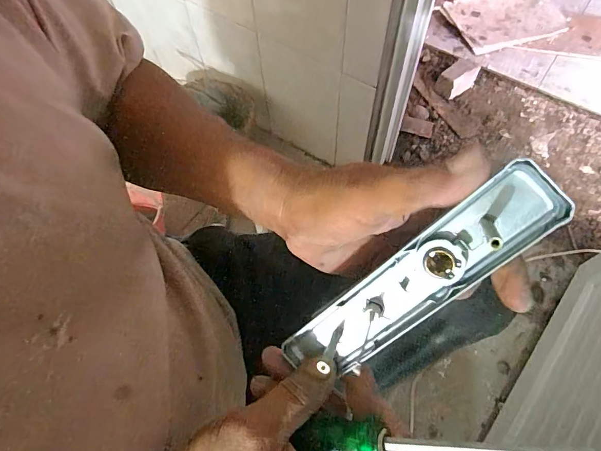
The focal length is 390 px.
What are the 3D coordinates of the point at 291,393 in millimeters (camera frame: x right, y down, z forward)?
(-5, 98, 225)

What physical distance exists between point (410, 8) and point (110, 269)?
0.76m

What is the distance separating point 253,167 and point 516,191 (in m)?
0.16

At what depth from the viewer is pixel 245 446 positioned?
0.656 feet

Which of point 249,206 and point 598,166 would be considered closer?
point 249,206

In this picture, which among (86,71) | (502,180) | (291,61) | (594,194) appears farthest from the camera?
(594,194)

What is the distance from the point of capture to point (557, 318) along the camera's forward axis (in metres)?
0.89

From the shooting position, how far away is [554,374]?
821 mm

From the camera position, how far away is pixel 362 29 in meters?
0.81

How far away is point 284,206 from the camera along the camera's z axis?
0.25 metres

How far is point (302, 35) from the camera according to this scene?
2.915ft

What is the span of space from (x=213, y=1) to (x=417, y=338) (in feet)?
3.09

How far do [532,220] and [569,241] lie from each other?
1.03 meters

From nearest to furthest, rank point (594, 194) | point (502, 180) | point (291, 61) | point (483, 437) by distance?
1. point (502, 180)
2. point (483, 437)
3. point (291, 61)
4. point (594, 194)

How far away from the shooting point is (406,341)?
417mm

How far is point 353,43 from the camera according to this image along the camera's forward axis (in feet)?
2.75

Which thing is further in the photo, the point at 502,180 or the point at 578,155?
the point at 578,155

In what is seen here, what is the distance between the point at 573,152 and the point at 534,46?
439 millimetres

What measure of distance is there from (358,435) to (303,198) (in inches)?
5.30

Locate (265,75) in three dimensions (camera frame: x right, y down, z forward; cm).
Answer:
(-9.1, -39.3, 101.1)

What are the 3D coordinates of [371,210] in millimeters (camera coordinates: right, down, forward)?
(39, -8, 210)

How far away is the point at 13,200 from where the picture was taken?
6.72 inches

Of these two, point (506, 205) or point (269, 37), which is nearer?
point (506, 205)
